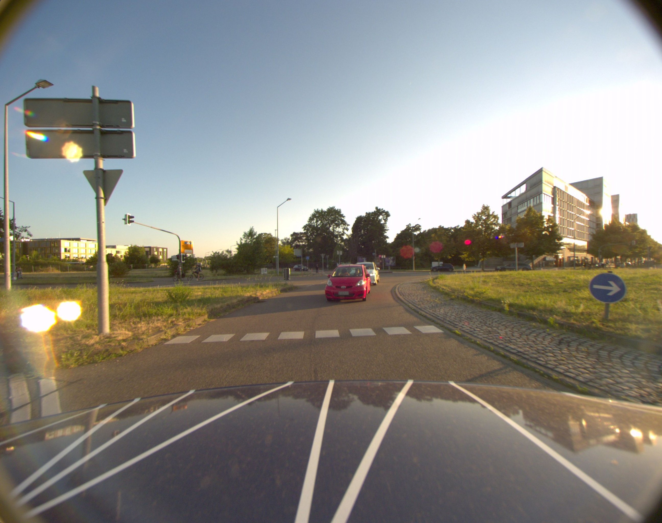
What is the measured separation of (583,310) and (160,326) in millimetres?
10065

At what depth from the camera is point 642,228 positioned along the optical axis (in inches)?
2269

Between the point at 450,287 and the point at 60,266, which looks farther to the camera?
the point at 60,266

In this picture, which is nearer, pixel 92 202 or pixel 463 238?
pixel 92 202

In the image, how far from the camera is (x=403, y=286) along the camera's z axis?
1436cm

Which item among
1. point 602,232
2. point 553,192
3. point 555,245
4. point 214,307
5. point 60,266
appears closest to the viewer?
point 214,307

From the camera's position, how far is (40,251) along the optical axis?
72621 mm

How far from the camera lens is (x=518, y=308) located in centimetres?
624

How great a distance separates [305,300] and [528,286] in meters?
10.8

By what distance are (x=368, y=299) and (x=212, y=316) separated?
613 centimetres

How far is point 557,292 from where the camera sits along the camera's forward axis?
358 inches

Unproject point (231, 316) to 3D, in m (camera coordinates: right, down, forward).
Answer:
(-3.32, 1.72, 7.61)

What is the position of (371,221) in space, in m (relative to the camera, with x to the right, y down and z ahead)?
(10.00, -10.75, 58.68)

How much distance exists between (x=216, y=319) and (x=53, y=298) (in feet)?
31.2

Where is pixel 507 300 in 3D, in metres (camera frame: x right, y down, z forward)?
(5.69, 1.19, 7.53)

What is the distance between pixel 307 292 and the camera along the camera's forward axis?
43.8 feet

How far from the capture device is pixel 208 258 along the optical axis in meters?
65.2

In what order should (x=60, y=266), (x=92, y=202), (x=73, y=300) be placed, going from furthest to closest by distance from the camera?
(x=60, y=266), (x=73, y=300), (x=92, y=202)

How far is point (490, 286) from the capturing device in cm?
1166

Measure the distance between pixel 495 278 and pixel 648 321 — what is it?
1288 cm

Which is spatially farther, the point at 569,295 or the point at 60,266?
the point at 60,266

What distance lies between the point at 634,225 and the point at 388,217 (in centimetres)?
6069

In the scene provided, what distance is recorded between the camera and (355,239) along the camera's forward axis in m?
60.0
